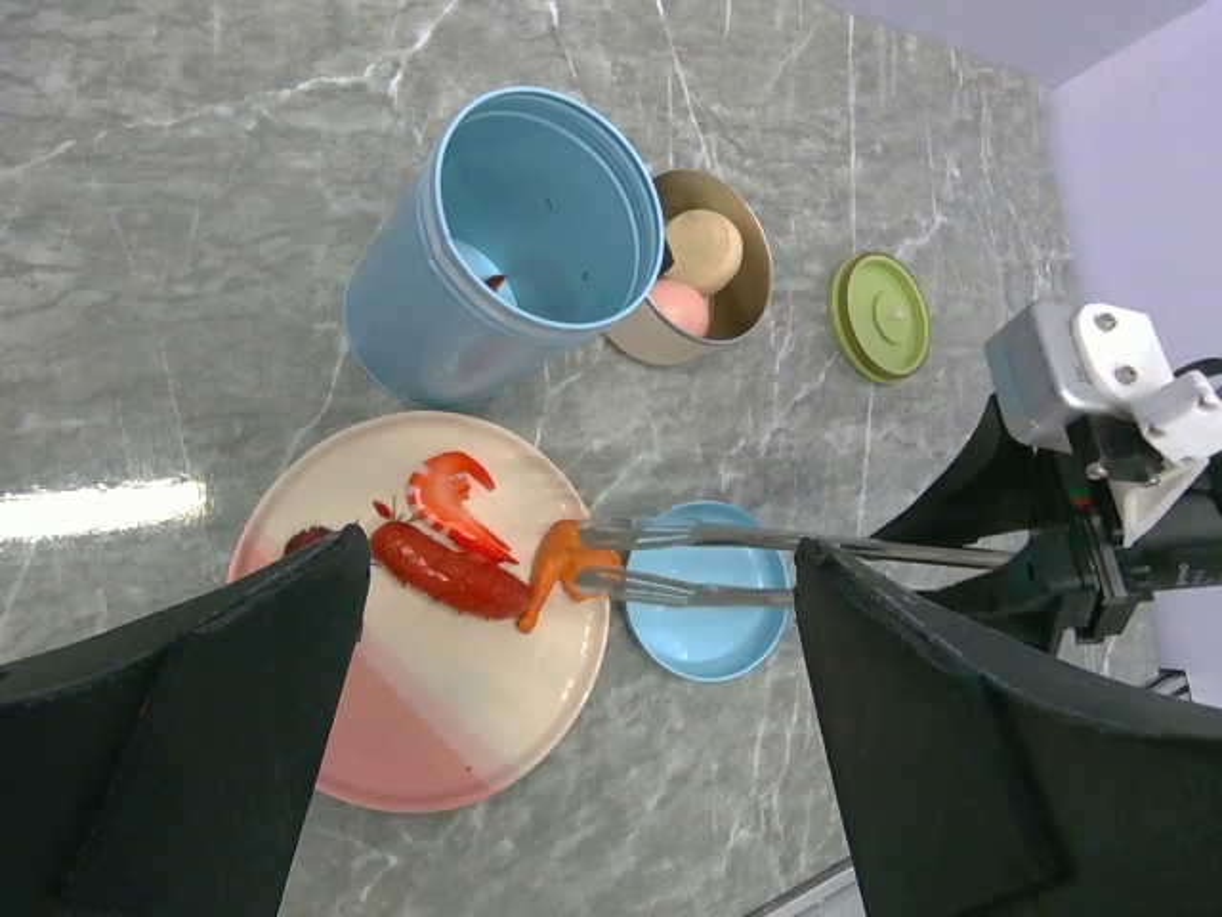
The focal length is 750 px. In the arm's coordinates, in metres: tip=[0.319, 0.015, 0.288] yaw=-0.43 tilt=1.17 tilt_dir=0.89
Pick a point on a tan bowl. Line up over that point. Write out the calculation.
Tan bowl: pixel (642, 335)
Where the gripper would land: (322, 595)
Gap right in the picture ≈ 0.170 m
Gap up in the picture ≈ 0.166 m
Picture right, in the arm's axes = (cos(yaw), sin(yaw)) = (cos(-0.43), sin(-0.43)) = (0.909, -0.417)
Picture up, in the arm's axes = (-sin(yaw), cos(yaw)) = (0.417, 0.909)
Move = gap right × picture right + gap up × picture up = 0.170 × (0.909, -0.417) + 0.166 × (0.417, 0.909) = (0.224, 0.080) m
New position = tip + move = (0.319, 0.015) + (0.224, 0.080) = (0.543, 0.095) m
Length of the move = √(0.224² + 0.080²) = 0.238 m
Lined up before moving (within 0.02 m)? 0.238 ≥ 0.02, so no
